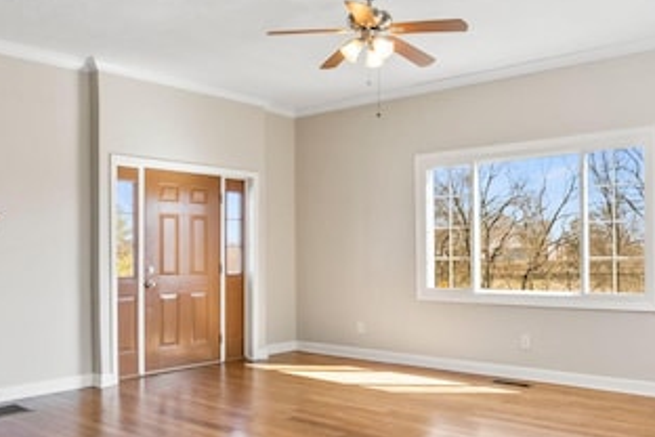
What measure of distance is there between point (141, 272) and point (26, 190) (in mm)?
1160

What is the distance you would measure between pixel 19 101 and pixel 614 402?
5.09 metres

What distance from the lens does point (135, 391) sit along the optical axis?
18.0ft

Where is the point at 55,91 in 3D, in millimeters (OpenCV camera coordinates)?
(-2185, -1031, 5659)

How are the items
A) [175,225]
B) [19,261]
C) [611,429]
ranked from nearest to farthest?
1. [611,429]
2. [19,261]
3. [175,225]

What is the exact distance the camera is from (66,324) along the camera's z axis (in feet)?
18.5

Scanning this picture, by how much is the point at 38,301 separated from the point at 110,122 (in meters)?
1.58

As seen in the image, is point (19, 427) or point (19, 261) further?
point (19, 261)

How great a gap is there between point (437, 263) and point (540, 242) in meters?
1.12

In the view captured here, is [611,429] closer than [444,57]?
Yes

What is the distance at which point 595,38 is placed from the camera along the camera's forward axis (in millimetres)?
4891

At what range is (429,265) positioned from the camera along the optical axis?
638 centimetres

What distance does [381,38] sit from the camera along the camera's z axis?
3910 millimetres

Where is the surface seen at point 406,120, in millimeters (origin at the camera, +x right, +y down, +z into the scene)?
(810, -975, 6581)

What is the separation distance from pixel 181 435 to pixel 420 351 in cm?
284

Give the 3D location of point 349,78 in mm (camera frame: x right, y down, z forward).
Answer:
(228, -1295, 6172)

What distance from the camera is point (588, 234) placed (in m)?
5.25

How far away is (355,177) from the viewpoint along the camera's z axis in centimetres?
700

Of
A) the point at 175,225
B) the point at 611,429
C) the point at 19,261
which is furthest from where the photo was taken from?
the point at 175,225

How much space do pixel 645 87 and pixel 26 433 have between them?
16.4 feet

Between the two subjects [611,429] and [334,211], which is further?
[334,211]

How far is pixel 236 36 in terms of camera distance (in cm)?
505

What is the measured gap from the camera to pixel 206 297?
261 inches
